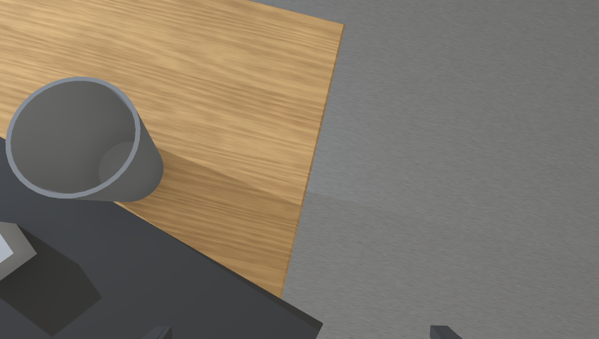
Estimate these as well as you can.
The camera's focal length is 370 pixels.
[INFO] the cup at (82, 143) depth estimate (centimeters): 29
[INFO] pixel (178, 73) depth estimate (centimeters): 35
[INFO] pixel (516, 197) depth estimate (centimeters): 102
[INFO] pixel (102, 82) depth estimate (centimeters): 24
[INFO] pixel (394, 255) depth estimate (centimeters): 95
